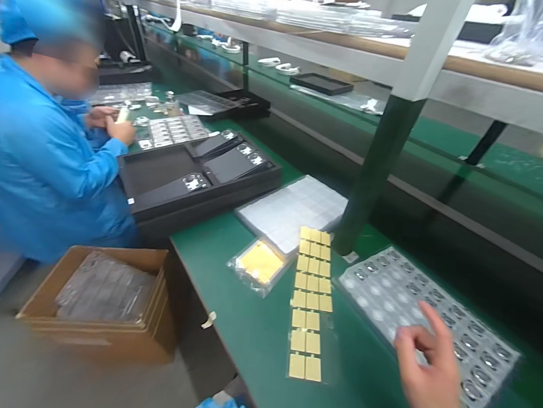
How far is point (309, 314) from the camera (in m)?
0.487
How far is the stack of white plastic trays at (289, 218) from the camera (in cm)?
69.2
